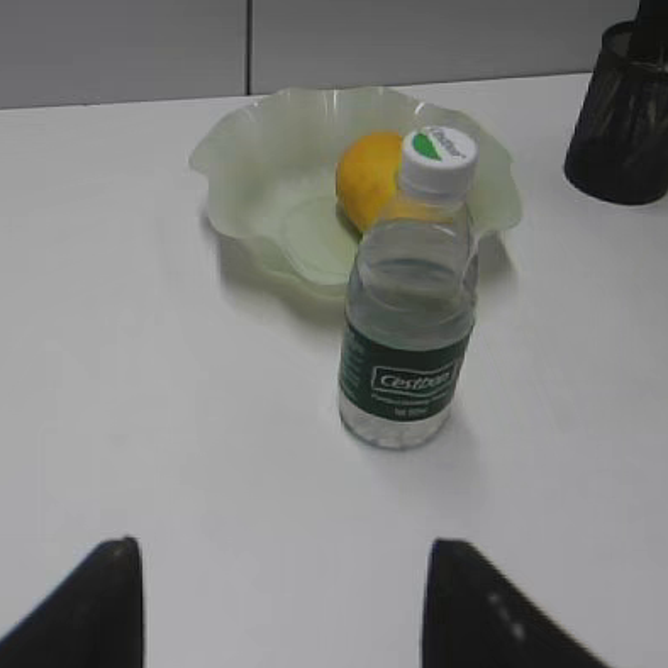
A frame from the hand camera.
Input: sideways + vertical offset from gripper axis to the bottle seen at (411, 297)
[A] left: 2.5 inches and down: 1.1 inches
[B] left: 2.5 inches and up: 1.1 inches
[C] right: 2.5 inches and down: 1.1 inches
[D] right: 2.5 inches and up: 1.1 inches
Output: [C] right: 2.5 inches and down: 1.1 inches
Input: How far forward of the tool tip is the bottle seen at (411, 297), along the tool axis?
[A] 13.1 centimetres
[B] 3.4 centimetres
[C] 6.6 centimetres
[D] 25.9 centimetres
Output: [D] 25.9 centimetres
